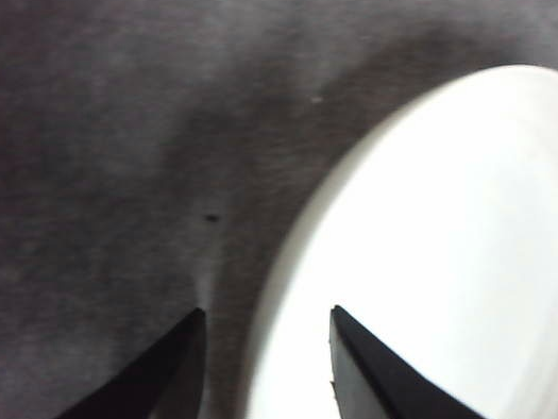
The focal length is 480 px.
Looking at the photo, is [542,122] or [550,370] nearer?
[542,122]

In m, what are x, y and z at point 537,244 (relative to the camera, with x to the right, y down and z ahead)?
(0.111, 0.015, 0.211)

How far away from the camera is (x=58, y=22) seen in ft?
0.350

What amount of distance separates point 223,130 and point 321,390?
8.8cm

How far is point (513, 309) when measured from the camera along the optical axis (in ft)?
0.699

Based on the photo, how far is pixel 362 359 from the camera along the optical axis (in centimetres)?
9.3

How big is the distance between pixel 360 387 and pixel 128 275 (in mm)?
65

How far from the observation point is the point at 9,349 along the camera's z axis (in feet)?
0.369

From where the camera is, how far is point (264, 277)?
0.147 m

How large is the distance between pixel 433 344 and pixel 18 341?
143mm

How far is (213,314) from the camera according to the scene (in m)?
0.140

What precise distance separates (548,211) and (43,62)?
0.197m

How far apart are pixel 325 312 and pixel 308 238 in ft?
0.082

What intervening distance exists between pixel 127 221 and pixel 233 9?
62 millimetres

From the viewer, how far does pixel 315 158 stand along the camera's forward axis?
0.490 feet

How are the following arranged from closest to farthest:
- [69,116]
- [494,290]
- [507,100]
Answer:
1. [69,116]
2. [507,100]
3. [494,290]

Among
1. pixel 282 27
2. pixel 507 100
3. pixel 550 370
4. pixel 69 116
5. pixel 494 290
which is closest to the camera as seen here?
pixel 69 116

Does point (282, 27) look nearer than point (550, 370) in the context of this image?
Yes

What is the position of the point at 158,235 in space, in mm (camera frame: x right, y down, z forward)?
(-32, 7, 127)

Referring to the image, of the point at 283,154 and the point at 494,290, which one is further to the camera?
the point at 494,290

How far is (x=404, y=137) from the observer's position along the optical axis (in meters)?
0.150

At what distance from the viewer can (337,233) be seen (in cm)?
14.6

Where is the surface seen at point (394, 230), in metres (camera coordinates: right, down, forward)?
(0.039, 0.007, 0.162)
